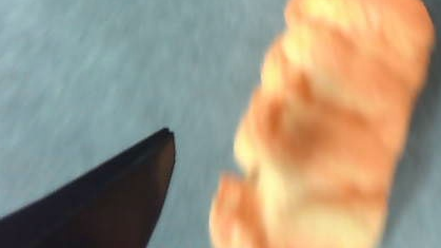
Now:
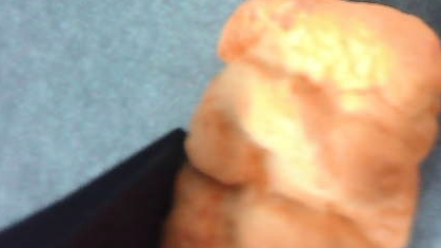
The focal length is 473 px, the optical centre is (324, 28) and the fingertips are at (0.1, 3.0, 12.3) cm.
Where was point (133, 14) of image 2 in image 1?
[229, 1]
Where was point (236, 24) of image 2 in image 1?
out of view
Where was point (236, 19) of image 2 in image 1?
out of view
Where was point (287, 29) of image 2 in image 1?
out of view
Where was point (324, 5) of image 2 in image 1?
out of view
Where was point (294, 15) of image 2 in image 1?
out of view
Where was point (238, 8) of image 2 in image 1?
out of view
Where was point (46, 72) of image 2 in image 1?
[169, 40]
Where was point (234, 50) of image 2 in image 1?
[295, 16]
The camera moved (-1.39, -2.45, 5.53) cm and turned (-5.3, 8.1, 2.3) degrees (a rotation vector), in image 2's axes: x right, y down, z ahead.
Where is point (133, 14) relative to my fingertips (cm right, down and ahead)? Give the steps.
Match in image 1: (229, 1)
Lens distortion: small
Without the rotation = (229, 1) rotated by (5.3, -8.1, -2.3) degrees = (154, -40)
Disparity in y = -40 - 14 = -54 px
Pixels from centre = -40 - 28 = -68 px
Depth = (focal length · move down - pixels from centre · move ahead) / disparity = (473 · (-2.45) - (-68) · 5.53) / (-54) = (-1158.85 - (-376.04)) / (-54) = -782.81 / (-54) = 14.5 cm
Right of the camera = (x - centre x) · depth / focal length = (133 - 324) · 14.5 / 473 = -5.9 cm
Down from the camera = (y - centre y) · depth / focal length = (14 - 28) · 14.5 / 473 = -0.4 cm
Offset = (right, down, depth) - fingertips = (-5.9, -0.4, 14.5) - (0.1, 3.0, 12.3) = (-6.0, -3.4, 2.2) cm
Is that point where the fingertips would close? no
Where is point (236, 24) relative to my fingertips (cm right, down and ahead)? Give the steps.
Match in image 1: out of view, so can't triangulate
Depth by eye ≈ 11.2 cm
Right of the camera = (x - centre x) · depth / focal length = (236 - 324) · 11.2 / 473 = -2.1 cm
Down from the camera = (y - centre y) · depth / focal length = (24 - 28) · 11.2 / 473 = -0.1 cm
Offset = (right, down, depth) - fingertips = (-2.1, -0.1, 11.2) - (0.1, 3.0, 12.3) = (-2.2, -3.1, -1.1) cm
Is that point where the fingertips would close? no
